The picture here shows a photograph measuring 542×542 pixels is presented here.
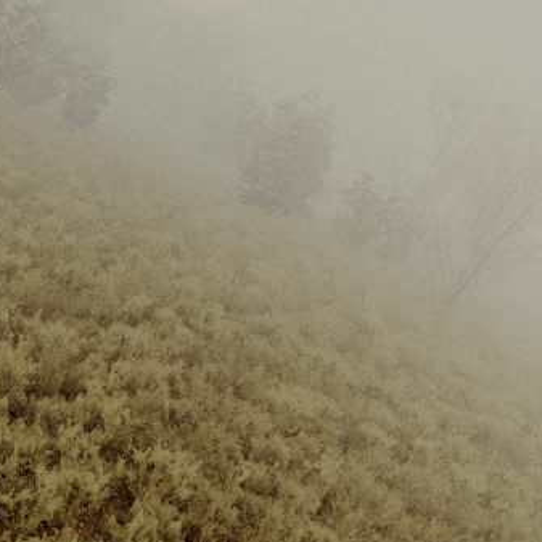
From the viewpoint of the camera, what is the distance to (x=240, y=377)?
25.6ft

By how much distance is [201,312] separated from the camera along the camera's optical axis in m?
9.79

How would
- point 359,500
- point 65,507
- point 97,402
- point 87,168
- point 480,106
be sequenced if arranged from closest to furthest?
point 65,507 < point 97,402 < point 359,500 < point 87,168 < point 480,106

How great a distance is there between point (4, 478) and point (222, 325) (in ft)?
17.3

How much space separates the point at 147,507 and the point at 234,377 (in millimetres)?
3015

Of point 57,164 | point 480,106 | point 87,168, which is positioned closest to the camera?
point 57,164

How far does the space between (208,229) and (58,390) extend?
938 cm

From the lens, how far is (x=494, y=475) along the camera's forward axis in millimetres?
9016

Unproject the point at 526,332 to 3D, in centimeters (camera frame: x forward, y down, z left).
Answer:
(2410, 261, -1111)

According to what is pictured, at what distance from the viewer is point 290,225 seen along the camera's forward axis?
25.6 metres

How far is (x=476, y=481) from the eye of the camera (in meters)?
8.32

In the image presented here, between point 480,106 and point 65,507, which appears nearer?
point 65,507

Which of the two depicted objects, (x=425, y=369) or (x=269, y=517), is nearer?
(x=269, y=517)

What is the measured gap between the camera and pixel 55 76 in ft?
84.1

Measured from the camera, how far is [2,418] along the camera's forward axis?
4.82m

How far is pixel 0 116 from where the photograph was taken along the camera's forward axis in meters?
21.3

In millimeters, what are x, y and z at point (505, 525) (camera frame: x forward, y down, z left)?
(6861, 3115, -2852)

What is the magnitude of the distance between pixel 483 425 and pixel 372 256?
16681 millimetres
